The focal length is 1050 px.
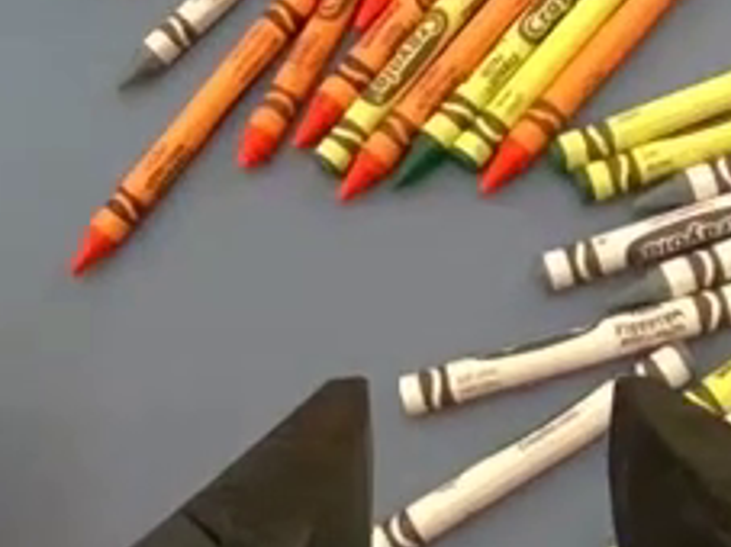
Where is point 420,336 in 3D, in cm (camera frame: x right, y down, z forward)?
(1.3, 1.4, 23.6)

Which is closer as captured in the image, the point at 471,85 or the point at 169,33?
the point at 471,85

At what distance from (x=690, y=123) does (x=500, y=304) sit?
0.058m

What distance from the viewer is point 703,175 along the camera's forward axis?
226 mm

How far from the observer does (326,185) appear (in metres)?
0.251

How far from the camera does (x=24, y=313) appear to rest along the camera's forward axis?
0.854ft

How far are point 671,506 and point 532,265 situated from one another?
149 millimetres

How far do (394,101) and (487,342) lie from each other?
61 mm

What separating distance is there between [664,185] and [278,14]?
102 mm

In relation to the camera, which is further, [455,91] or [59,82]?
[59,82]

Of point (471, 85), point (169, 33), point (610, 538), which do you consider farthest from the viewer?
point (169, 33)

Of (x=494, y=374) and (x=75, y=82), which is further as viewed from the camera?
(x=75, y=82)

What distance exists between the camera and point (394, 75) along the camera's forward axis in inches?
9.71

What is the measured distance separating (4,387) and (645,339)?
5.92 inches

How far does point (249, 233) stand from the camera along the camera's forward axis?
0.252 metres

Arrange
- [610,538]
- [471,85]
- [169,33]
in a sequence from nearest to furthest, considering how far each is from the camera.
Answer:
[610,538]
[471,85]
[169,33]

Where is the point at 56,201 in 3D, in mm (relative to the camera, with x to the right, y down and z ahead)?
(-77, -18, 267)

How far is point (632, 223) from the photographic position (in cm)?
23.2

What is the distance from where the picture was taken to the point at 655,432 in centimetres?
9.1

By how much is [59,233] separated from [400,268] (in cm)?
8.7

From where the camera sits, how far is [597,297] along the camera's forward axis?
22.9cm

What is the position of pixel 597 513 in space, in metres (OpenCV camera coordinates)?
(0.048, 0.050, 0.217)

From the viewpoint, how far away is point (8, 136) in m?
0.275
